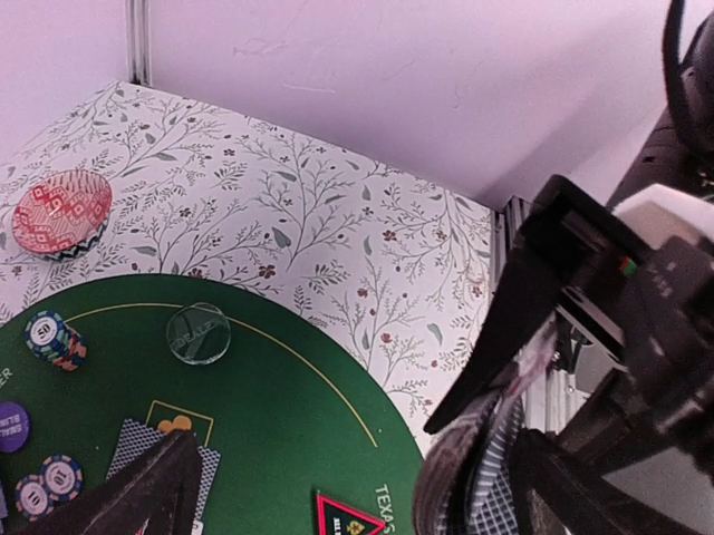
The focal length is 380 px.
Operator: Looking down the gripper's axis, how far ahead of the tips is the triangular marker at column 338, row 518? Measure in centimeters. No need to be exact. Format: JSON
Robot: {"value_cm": 8}
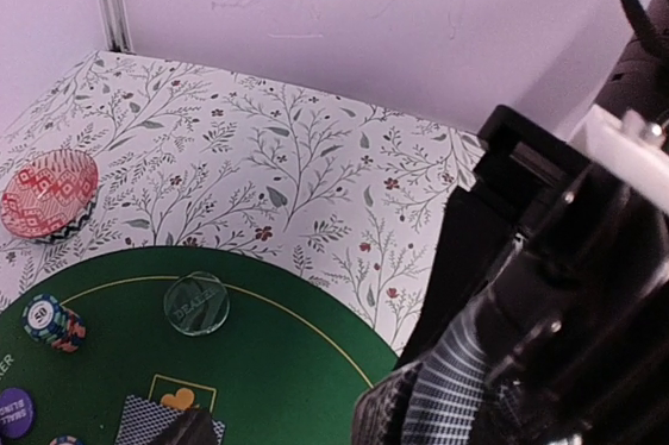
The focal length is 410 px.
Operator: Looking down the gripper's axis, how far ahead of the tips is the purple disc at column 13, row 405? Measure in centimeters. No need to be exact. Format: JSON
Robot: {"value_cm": 10}
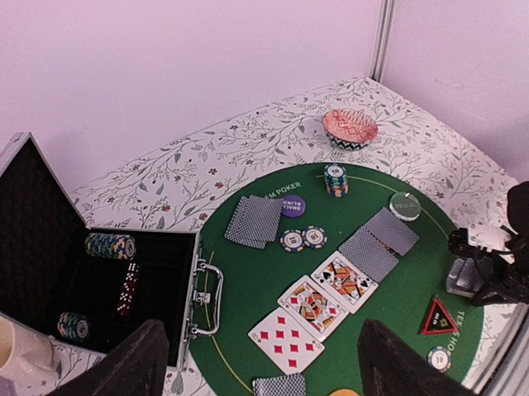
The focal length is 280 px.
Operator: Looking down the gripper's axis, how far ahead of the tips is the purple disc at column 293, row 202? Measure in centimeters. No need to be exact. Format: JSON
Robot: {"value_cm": 36}
